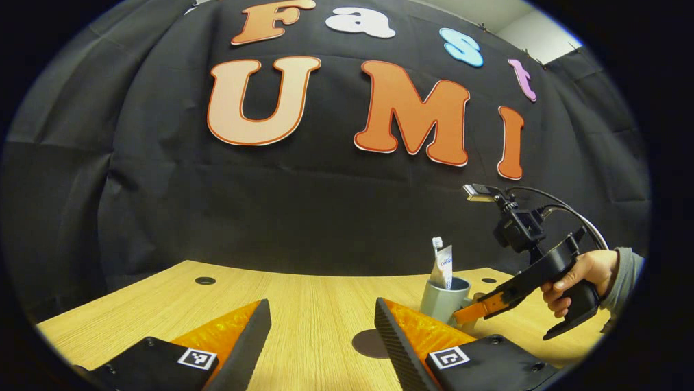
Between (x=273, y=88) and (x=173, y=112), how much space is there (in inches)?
12.73

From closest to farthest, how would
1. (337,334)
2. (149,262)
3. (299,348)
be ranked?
1. (299,348)
2. (337,334)
3. (149,262)

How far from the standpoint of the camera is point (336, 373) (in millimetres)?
207

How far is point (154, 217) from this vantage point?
46.0 centimetres

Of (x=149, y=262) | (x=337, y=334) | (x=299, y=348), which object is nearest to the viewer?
(x=299, y=348)

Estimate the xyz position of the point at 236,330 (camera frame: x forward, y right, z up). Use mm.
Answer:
(85, -57, -81)

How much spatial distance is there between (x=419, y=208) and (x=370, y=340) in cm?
44.8

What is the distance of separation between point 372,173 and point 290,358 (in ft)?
1.71

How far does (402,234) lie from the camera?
0.65 m

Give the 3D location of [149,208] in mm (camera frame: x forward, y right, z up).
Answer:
(448, -575, -29)

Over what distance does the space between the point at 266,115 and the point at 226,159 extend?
0.569 feet

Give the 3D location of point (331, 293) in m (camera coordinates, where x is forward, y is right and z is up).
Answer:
(0.508, -0.035, -0.284)

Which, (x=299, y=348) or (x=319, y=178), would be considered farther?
(x=319, y=178)

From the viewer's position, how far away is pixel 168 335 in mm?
189

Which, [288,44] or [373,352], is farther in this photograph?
[288,44]

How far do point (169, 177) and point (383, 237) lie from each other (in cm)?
67.3

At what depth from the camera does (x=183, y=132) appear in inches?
19.41

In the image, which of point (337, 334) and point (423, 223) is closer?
point (337, 334)

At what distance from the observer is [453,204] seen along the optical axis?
25.99 inches

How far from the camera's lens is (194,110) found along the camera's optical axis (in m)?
0.50

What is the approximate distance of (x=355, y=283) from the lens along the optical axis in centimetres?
59.8

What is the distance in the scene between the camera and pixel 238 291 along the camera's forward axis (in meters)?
0.43

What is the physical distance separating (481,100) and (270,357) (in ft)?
3.25
